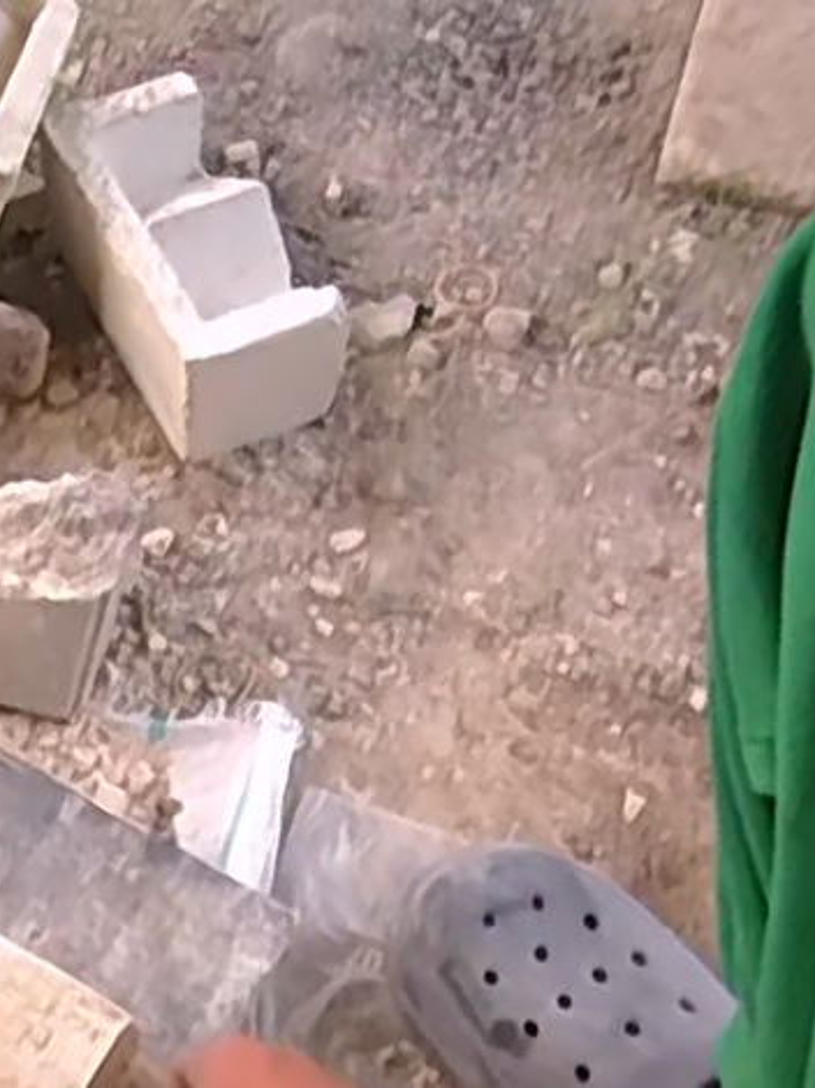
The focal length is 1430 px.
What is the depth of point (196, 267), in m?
0.79
